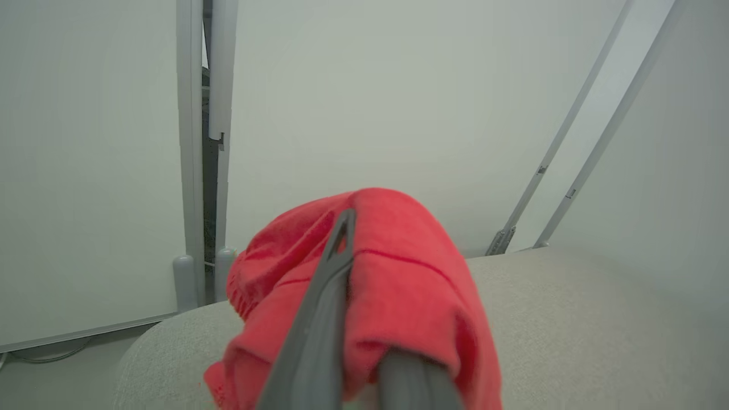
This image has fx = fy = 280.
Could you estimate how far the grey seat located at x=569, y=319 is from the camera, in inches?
around 18.2 inches
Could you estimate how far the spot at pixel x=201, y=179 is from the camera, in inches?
around 19.4 inches
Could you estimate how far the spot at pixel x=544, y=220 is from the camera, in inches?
around 40.0 inches
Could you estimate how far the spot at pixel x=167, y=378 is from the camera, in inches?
around 10.5 inches
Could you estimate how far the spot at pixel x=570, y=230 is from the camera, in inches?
around 36.1 inches
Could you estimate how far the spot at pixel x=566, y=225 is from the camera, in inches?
around 36.7 inches
